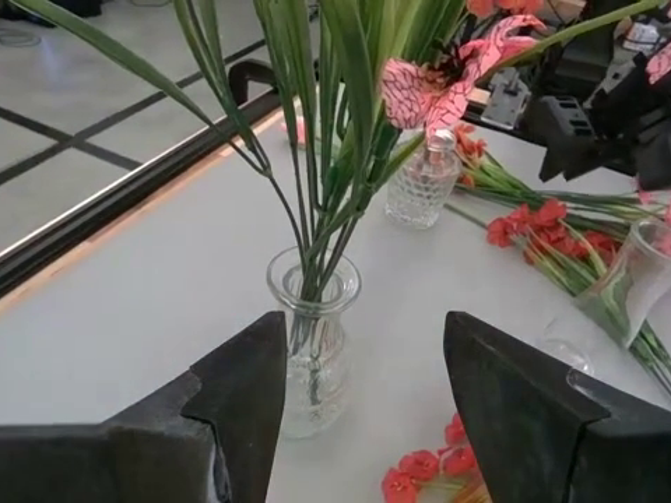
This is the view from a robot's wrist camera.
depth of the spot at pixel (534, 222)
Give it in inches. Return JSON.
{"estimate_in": 19.4}
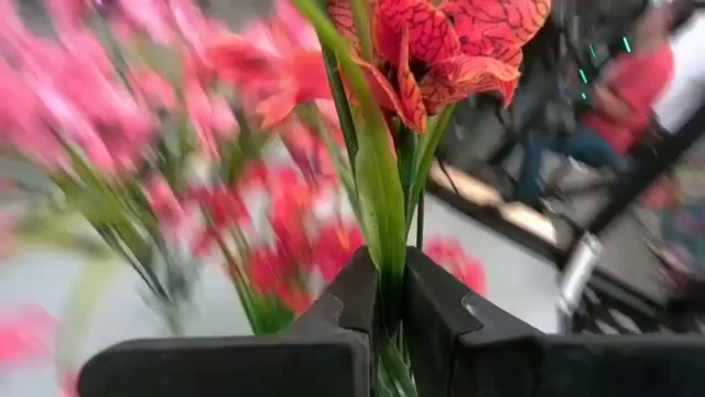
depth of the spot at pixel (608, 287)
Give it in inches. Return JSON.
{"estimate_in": 29.2}
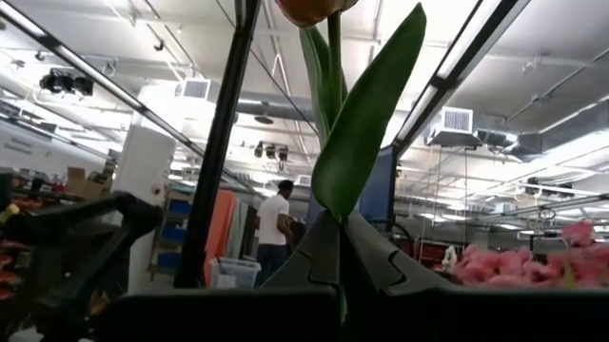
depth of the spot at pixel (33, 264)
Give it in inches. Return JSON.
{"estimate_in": 41.7}
